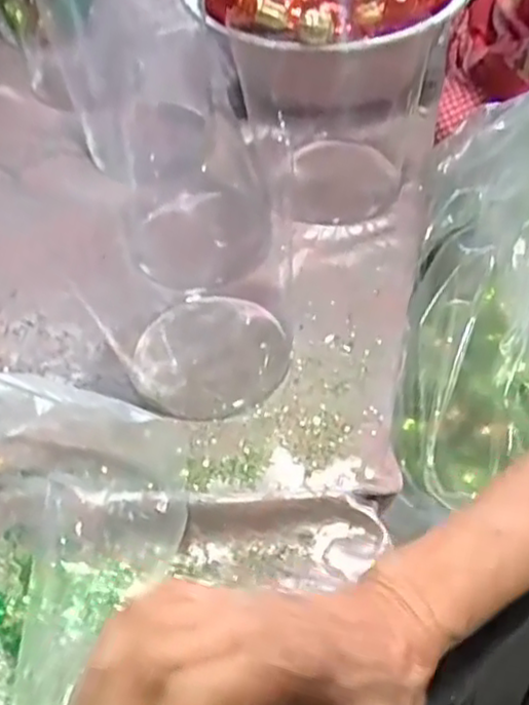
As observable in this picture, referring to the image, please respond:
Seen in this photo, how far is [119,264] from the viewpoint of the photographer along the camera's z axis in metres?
0.637

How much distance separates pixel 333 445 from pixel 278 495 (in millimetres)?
66

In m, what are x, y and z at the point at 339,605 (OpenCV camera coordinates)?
(0.030, 0.101, 0.275)

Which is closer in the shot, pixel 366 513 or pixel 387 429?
pixel 366 513

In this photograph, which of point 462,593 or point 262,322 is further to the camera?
point 262,322

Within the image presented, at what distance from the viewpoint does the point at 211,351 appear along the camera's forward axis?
1.842ft

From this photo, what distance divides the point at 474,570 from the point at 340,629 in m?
0.071

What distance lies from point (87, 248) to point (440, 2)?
1.346 ft

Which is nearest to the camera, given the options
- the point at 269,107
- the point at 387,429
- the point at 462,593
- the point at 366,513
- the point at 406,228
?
the point at 462,593

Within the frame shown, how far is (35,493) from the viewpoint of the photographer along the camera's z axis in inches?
19.39

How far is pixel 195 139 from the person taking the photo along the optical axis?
29.13 inches

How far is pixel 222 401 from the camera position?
53.8 centimetres

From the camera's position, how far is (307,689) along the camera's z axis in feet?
0.775

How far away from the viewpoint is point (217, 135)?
709 millimetres

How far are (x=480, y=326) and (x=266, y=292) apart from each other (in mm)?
276

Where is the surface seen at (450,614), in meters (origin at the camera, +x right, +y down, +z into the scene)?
(0.077, 0.109, 0.285)

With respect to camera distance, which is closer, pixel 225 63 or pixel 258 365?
pixel 258 365

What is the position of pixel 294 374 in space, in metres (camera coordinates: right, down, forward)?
(0.023, 0.017, 0.547)

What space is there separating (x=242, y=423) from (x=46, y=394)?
16.0 cm

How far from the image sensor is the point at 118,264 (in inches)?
25.07

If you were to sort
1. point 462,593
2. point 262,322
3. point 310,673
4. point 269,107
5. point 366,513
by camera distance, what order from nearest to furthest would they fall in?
1. point 310,673
2. point 462,593
3. point 366,513
4. point 262,322
5. point 269,107

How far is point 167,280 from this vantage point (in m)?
0.627

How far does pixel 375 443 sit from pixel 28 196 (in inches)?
17.01
